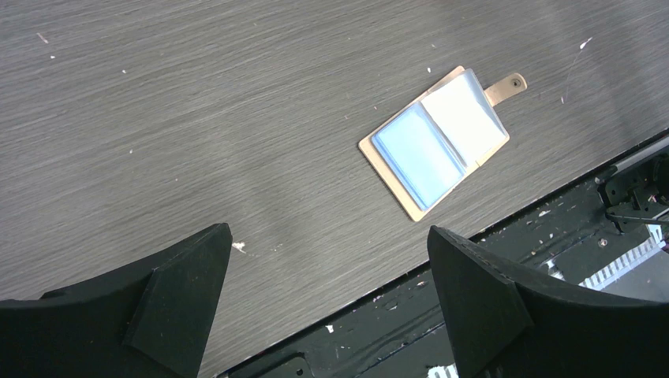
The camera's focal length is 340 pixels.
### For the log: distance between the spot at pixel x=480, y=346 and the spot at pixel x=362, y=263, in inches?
They're about 9.9 inches apart.

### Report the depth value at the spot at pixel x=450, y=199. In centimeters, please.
About 37.6 centimeters.

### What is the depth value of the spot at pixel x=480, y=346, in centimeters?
Maybe 9.7 centimeters.

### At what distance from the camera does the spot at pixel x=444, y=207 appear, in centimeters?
Approximately 37.4 centimeters.

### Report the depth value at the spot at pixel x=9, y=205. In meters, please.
Maybe 0.277 meters.

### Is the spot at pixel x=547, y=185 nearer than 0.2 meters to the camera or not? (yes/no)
No

